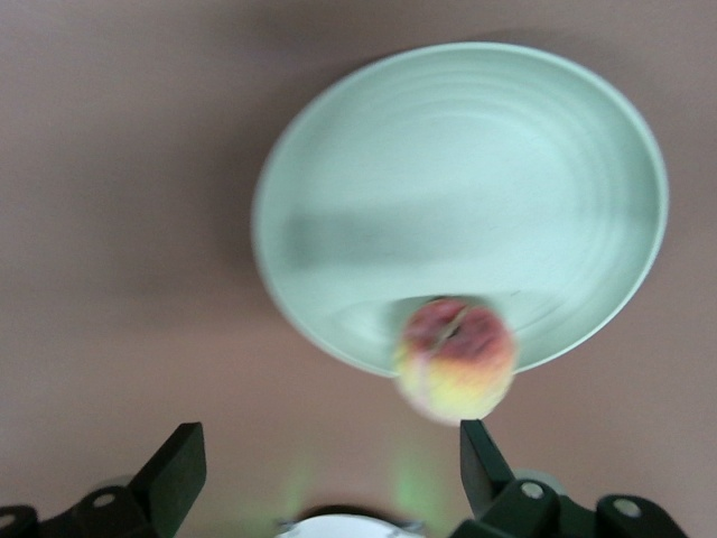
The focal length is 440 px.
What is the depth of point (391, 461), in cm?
42.9
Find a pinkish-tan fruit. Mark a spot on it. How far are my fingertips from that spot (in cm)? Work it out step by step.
Where the fingertips would meet: at (332, 428), depth ≈ 16.4 cm
Pinkish-tan fruit: at (457, 359), depth ≈ 24.5 cm
Ahead = object depth − fingertip depth = 24.5 − 16.4 = 8.1 cm
Right of the fingertips ≈ 6.5 cm
Down from the fingertips ≈ -1.0 cm
Total distance = √(ahead² + right² + down²) = √(8.1² + 6.5² + (-1.0)²) = 10.4 cm
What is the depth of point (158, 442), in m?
0.453
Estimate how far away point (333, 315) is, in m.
0.299
